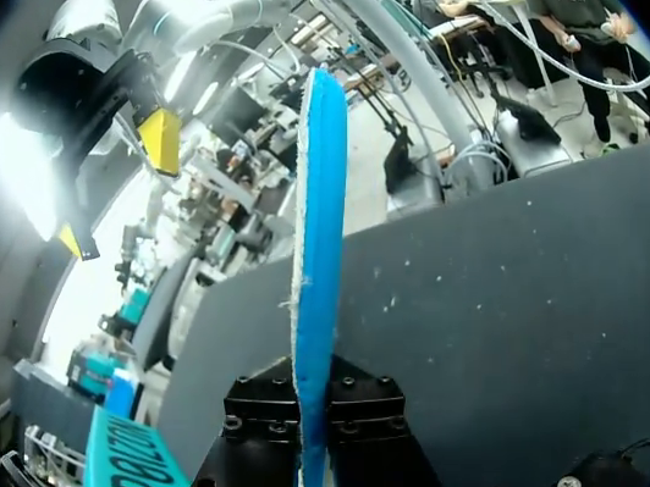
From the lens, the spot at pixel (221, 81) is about 4.76 m away.
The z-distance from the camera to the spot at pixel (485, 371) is 0.12 m.
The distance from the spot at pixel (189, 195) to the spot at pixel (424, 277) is 3.99 m.
